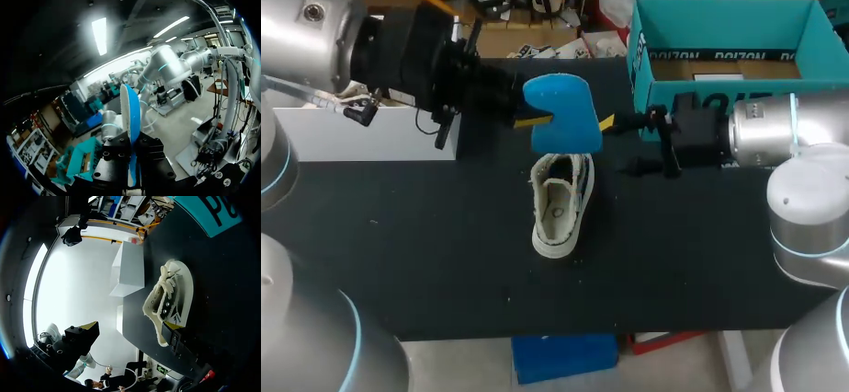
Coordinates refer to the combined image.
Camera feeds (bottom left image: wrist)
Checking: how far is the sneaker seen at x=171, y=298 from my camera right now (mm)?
190 mm
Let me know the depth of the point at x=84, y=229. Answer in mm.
1480 mm
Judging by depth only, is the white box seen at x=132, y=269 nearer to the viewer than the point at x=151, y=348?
no
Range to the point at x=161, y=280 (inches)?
8.5 in
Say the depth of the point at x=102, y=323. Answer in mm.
1497 mm
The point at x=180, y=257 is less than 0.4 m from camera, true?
yes
